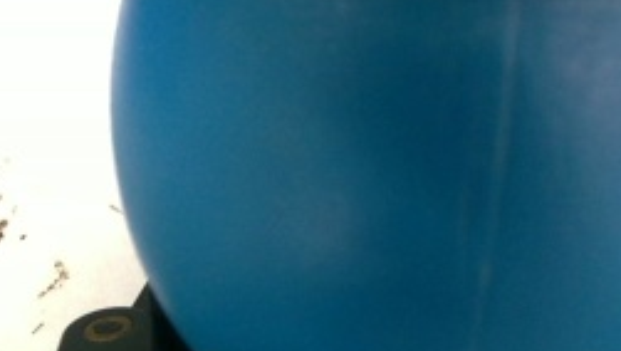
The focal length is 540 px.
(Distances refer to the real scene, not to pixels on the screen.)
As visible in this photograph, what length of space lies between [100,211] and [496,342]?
188mm

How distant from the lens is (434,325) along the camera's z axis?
0.052m

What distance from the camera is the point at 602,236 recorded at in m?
0.049

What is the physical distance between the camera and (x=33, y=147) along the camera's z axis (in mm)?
225

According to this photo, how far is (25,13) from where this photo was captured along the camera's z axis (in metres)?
0.265

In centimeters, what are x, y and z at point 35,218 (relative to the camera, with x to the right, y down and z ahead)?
(-10.7, 1.7, 20.8)

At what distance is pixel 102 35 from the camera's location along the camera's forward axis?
25.7cm

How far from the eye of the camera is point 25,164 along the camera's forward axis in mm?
221

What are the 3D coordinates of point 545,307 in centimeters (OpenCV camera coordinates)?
(2.3, 1.3, 5.1)

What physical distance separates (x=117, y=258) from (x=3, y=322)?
1.74 inches

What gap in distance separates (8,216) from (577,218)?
0.215 metres

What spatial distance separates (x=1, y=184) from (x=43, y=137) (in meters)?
0.026

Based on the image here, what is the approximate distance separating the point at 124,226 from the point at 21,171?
5.2cm

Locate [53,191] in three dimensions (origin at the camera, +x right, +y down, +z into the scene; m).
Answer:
(-0.103, 0.007, 0.215)

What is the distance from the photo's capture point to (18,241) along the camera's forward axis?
0.203 meters

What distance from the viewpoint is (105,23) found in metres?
0.261

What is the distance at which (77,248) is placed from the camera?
0.663 ft
